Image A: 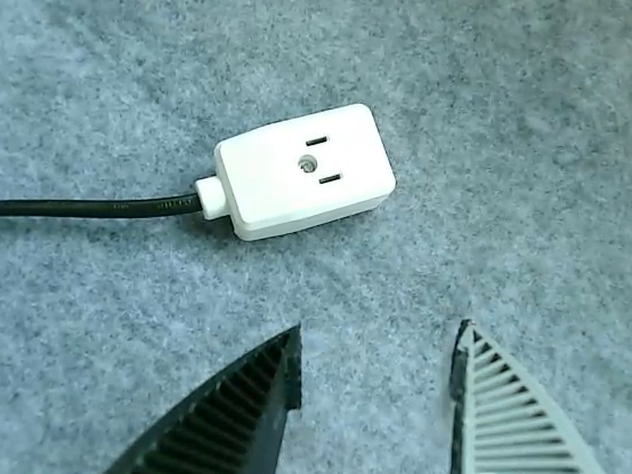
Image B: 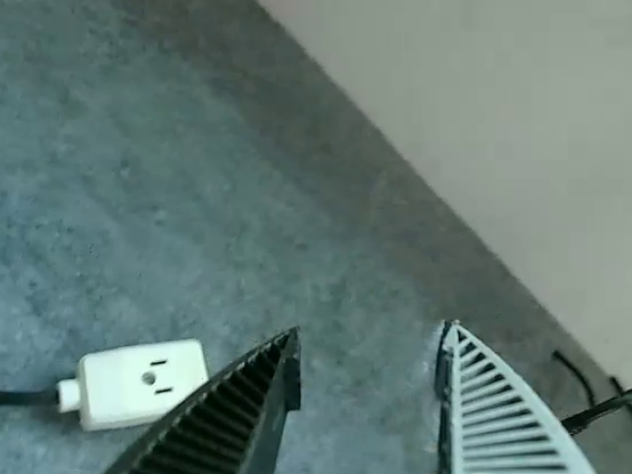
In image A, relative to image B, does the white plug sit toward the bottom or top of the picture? Top
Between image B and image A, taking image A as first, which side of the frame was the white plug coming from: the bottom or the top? The top
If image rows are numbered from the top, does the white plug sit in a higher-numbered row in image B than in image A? Yes
